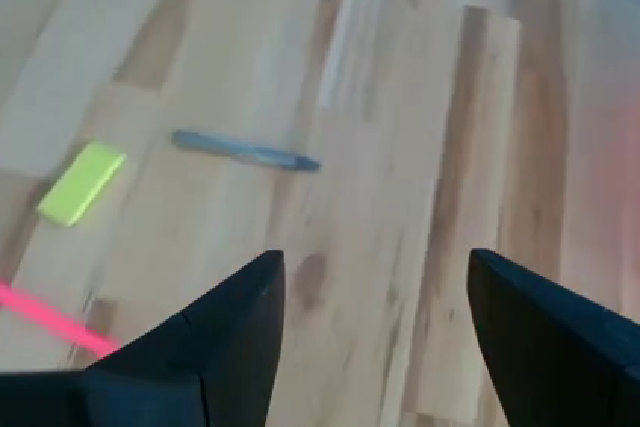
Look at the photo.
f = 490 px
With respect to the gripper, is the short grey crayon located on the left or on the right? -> Left!
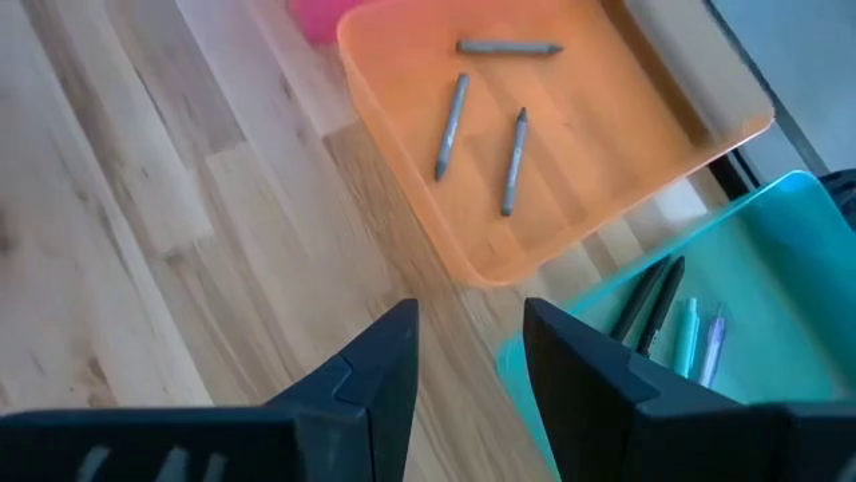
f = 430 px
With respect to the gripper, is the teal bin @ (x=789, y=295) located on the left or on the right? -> Right!
